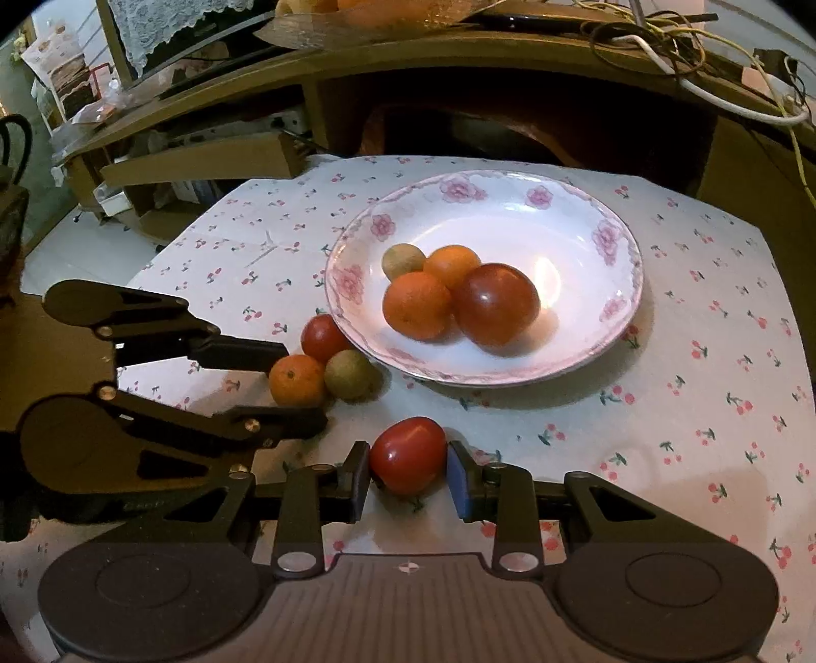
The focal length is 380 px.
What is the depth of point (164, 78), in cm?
67.9
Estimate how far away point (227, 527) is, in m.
0.062
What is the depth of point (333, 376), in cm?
18.2
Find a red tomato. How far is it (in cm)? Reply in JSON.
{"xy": [408, 453], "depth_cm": 13.1}
